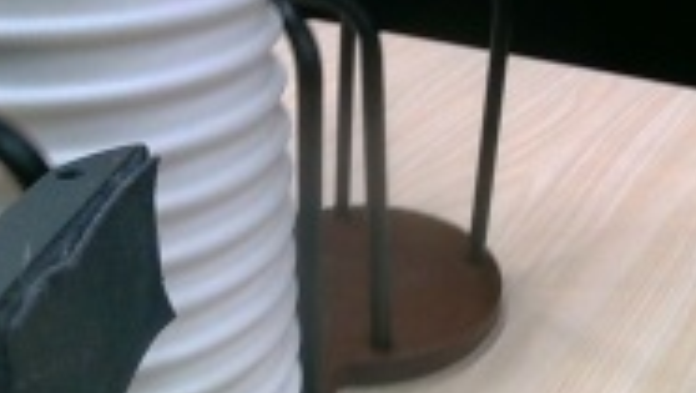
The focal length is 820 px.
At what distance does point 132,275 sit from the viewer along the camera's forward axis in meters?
0.094

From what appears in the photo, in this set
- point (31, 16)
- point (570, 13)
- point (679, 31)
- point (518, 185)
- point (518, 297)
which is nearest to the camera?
point (31, 16)

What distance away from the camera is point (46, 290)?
0.233 feet

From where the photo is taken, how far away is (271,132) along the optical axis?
0.184 m

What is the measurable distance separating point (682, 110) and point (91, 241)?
1.586ft

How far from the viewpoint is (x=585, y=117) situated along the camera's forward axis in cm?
48.6

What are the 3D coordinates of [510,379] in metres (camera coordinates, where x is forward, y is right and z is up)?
(0.273, 0.054, -0.061)

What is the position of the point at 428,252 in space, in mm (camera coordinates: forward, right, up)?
(326, 32, -22)

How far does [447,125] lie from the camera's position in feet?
1.565

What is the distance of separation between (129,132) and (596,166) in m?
0.320

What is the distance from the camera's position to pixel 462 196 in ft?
1.301

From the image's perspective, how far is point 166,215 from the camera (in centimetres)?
16.4

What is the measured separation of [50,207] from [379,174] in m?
0.164

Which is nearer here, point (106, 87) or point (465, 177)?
point (106, 87)

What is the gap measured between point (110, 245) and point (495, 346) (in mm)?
223

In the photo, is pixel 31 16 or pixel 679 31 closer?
pixel 31 16

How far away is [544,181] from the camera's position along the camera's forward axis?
0.409 meters
